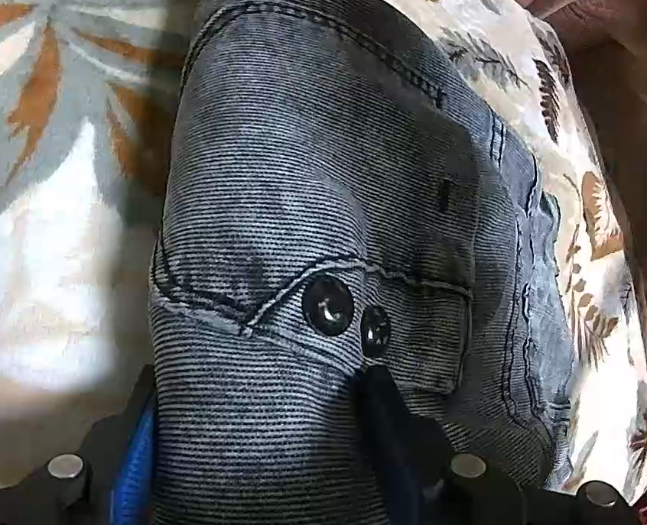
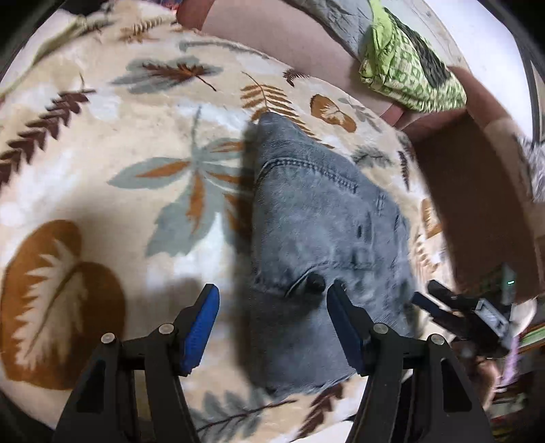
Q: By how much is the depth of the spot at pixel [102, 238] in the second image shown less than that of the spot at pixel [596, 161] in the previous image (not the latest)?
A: 19.0 inches
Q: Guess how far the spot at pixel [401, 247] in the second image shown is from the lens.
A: 9.1 inches
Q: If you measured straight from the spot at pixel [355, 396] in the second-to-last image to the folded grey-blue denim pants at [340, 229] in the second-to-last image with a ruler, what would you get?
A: 1.6 inches
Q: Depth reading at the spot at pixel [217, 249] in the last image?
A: 6.2 inches
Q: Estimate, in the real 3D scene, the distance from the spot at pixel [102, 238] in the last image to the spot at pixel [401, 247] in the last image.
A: 12.2 inches
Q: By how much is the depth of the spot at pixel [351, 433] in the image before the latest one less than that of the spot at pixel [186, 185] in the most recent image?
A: 2.3 inches
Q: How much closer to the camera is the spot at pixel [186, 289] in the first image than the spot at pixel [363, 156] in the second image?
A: 9.8 inches
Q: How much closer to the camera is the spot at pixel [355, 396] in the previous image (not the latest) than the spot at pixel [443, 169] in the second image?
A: 17.5 inches
